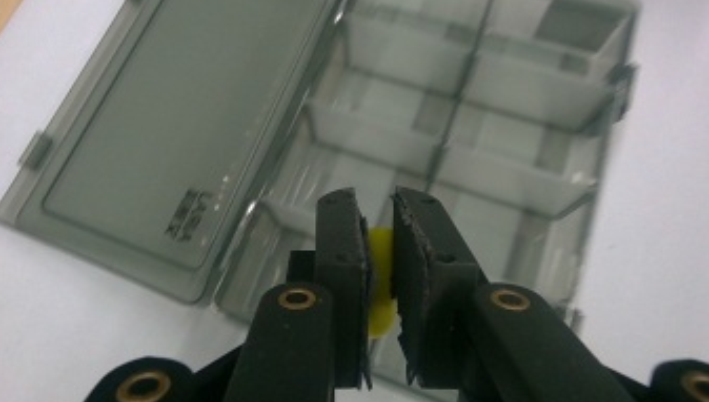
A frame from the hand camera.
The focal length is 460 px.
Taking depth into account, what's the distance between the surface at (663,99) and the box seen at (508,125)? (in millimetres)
83mm.

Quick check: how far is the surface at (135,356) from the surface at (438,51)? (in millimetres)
205mm.

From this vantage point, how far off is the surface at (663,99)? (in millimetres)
244mm.

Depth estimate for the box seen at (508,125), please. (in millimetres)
242mm.

